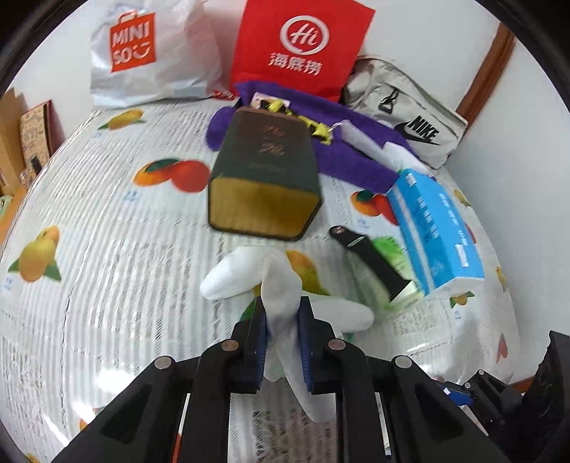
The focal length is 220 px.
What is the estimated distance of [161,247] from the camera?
15.5cm

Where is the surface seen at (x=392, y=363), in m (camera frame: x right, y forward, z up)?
(0.040, 0.064, -0.042)

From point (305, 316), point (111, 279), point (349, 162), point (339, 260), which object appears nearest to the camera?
point (305, 316)

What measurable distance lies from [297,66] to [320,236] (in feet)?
1.111

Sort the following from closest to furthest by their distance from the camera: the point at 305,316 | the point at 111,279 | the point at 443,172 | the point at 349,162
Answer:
the point at 305,316
the point at 111,279
the point at 349,162
the point at 443,172

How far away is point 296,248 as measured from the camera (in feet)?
0.624

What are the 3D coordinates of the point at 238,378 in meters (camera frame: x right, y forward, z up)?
(-0.014, 0.062, -0.043)

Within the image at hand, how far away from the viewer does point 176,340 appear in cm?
12.3

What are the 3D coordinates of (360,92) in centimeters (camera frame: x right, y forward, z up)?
(16.9, 35.8, 33.1)

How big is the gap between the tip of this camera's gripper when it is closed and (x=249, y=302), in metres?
0.032

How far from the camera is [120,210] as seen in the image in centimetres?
16.0

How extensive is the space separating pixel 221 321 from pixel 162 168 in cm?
17.0

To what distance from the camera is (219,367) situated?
0.204ft

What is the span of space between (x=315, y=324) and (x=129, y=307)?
127 mm

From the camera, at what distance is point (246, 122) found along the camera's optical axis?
17.1 centimetres

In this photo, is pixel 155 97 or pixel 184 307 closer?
pixel 184 307

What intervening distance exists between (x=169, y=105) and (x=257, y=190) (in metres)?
0.298

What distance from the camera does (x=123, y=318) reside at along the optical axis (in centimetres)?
11.7

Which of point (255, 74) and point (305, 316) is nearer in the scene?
point (305, 316)

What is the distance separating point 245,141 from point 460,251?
0.230m

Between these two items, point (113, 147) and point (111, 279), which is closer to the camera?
point (111, 279)

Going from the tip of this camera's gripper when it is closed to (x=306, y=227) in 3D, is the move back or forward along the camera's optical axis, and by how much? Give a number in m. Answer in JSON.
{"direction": "forward", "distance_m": 0.042}

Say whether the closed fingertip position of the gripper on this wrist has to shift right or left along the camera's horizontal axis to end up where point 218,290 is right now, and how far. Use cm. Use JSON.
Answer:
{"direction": "left", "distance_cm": 4.1}

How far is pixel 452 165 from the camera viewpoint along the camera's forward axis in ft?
1.874

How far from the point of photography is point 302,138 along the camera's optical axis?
17.7 centimetres

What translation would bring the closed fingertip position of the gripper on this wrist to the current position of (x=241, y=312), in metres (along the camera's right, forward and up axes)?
(-0.028, 0.016, -0.010)

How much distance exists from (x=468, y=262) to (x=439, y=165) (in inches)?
16.85
